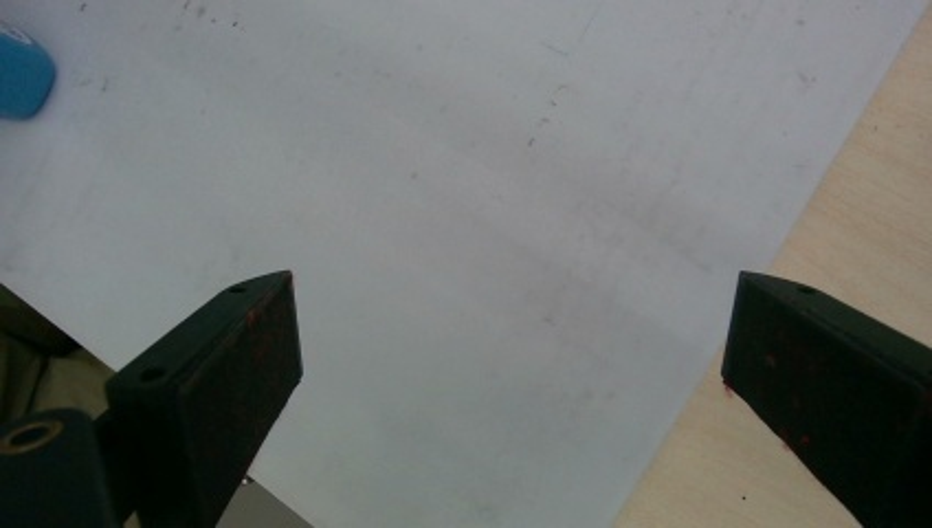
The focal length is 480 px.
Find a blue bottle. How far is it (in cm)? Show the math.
Position in the image: (27, 67)
Edges: (27, 36), (27, 117)
Apparent size = 117 - 36 = 81 px
Actual size ≈ 4.1 cm
Depth = focal length × actual size / apparent size = 480 × 4.1 / 81 = 24.3 cm
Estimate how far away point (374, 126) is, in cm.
23.0
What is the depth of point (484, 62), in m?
0.224
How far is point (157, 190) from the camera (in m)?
0.245
